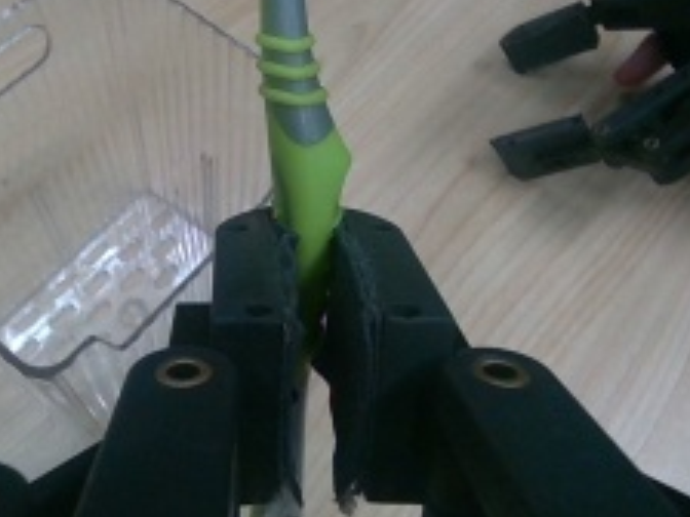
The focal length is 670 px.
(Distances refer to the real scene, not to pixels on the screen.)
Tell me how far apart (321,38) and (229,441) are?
325 mm

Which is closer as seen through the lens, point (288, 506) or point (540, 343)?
point (288, 506)

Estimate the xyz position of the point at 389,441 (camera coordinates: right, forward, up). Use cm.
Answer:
(0.5, 8.4, -2.2)

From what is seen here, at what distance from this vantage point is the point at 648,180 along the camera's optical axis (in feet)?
1.095

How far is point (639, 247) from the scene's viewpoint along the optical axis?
12.33 inches

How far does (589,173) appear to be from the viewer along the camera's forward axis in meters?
0.332

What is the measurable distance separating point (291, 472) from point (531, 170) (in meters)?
0.249

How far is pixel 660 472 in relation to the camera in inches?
10.33

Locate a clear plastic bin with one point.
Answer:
(32,167)

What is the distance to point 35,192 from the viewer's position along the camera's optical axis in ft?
0.756

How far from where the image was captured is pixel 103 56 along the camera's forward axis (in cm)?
22.4

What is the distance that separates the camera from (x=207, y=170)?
25.7cm

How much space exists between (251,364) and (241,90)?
149mm

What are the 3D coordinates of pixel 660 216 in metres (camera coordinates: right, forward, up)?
(0.139, 0.323, 0.019)

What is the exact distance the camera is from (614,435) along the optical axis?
0.878 ft

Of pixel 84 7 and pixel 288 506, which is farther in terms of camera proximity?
pixel 84 7

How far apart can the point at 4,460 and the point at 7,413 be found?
17 mm

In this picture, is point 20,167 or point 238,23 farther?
point 238,23
